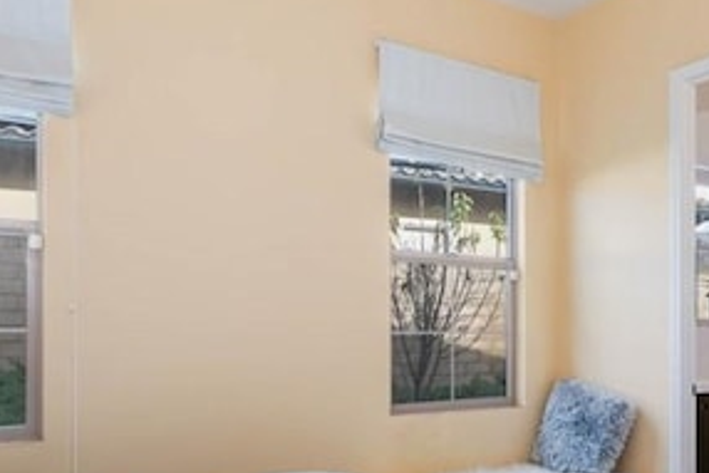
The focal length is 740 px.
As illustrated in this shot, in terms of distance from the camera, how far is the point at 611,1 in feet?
12.3

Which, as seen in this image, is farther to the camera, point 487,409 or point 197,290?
point 487,409

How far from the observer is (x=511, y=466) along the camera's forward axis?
3568 millimetres

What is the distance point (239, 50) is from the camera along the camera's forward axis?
3242 millimetres

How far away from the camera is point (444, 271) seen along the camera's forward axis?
12.2ft

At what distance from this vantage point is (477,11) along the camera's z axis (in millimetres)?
3839

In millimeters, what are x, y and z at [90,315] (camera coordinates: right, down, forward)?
(-925, 301, 2864)

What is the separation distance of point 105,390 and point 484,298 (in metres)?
1.86

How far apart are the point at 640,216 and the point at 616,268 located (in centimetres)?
30

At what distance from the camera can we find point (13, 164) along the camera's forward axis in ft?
9.57

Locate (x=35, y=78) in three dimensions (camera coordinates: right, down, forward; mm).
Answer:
(-1042, -518, 2801)

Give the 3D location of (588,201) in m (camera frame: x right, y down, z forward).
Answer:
(1.25, -0.18, 3.78)

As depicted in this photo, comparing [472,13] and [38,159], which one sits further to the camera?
[472,13]

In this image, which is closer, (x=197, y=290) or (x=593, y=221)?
(x=197, y=290)

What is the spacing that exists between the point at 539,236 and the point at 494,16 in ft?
3.83

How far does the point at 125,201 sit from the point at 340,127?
972mm

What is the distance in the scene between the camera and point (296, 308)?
10.6 ft

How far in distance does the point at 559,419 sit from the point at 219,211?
1905 mm

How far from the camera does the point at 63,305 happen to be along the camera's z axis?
2.83 m

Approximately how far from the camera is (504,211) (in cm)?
393

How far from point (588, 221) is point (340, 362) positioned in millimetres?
1514
